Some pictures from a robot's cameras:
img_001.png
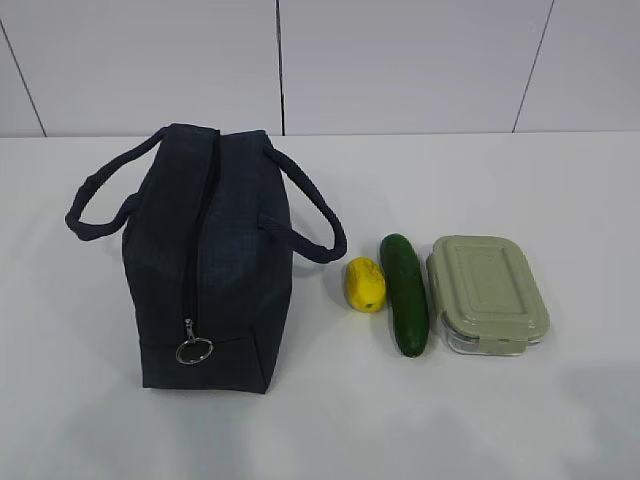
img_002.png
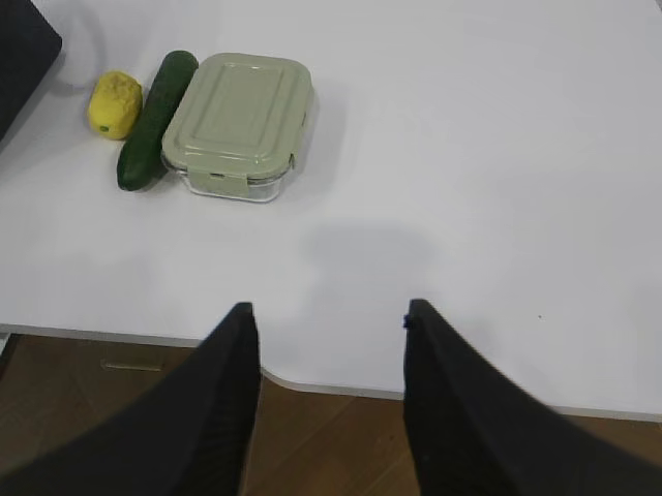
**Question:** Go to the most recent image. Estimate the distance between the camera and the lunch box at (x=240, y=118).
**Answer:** 404 mm.

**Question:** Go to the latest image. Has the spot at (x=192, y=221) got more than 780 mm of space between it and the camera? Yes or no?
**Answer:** No.

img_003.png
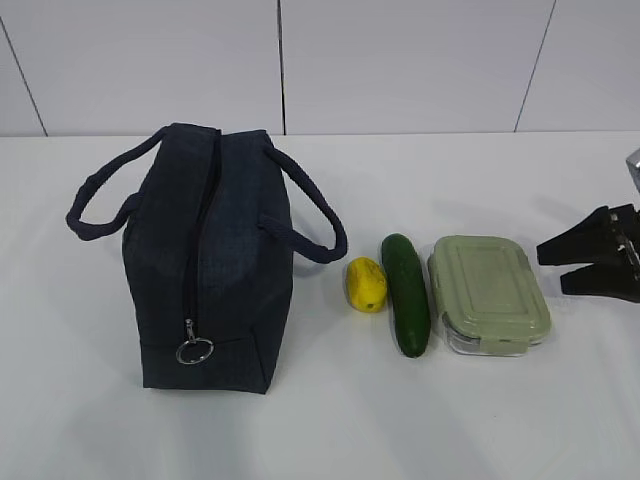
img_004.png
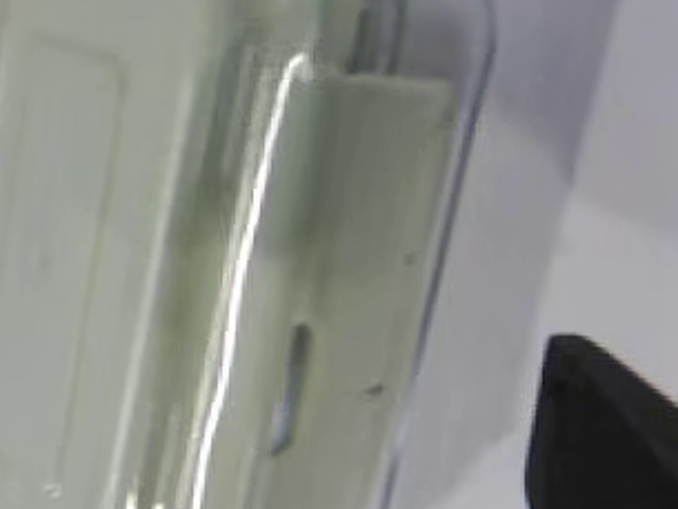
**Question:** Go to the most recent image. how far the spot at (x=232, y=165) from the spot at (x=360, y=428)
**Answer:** 46 mm.

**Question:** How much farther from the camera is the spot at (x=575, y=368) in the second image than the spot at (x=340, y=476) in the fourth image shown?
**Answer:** 182 mm.

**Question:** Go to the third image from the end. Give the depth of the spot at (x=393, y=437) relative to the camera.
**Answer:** 1113 mm.

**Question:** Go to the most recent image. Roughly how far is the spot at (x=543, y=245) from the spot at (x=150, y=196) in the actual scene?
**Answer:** 63 mm.

